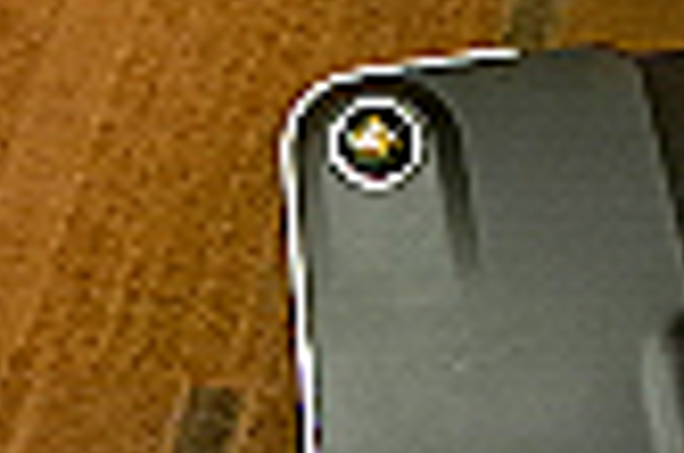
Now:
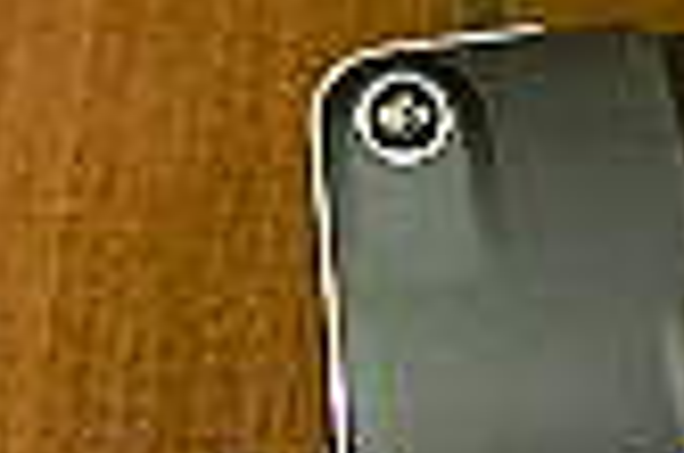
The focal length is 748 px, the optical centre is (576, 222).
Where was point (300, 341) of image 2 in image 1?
hidden
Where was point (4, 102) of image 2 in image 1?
[66, 9]
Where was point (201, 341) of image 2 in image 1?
[204, 267]
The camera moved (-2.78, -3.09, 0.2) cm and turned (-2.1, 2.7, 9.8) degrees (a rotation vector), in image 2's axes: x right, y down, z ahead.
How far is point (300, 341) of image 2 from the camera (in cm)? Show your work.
Same point in image 1: hidden, so can't triangulate
Depth ≈ 67.9 cm
